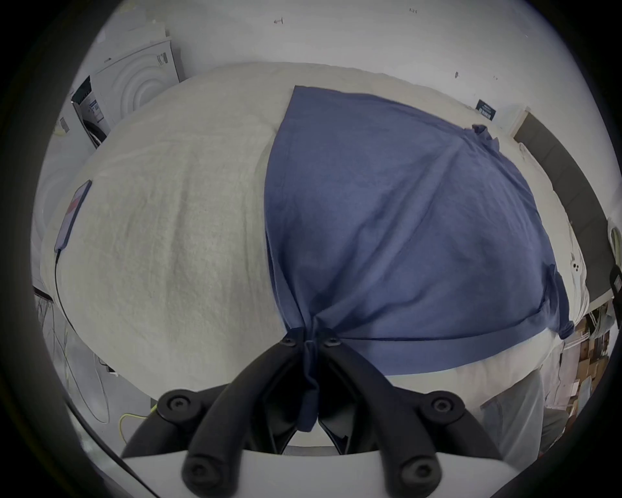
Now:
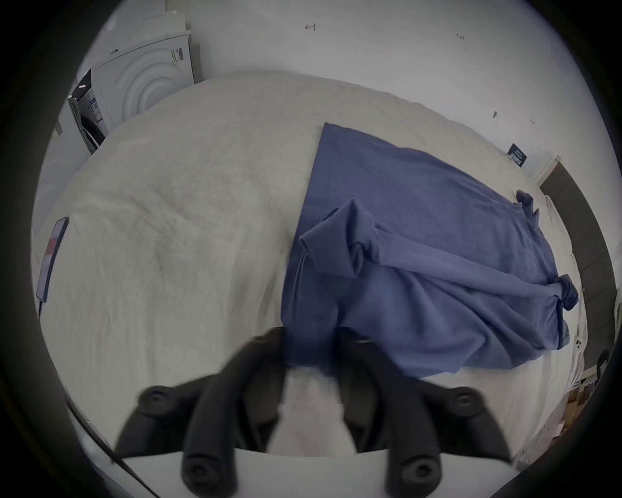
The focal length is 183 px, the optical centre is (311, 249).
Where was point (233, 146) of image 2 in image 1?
[234, 103]
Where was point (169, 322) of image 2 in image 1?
[201, 173]
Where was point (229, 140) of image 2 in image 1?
[231, 101]
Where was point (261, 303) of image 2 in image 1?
[261, 152]
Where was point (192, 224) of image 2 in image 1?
[216, 134]
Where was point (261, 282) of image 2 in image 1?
[261, 145]
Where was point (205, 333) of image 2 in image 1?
[226, 169]
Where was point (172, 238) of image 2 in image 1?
[202, 142]
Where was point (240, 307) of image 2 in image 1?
[249, 155]
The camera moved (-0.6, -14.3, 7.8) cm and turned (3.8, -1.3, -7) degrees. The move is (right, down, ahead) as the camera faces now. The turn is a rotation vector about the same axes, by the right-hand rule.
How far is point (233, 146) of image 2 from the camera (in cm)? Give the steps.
Same point in image 1: (234, 103)
Lens distortion: too large to triangulate
Depth ≈ 19.7 cm
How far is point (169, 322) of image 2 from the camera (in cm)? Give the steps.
Same point in image 1: (201, 173)
Lens distortion: too large to triangulate
Depth ≈ 10.2 cm
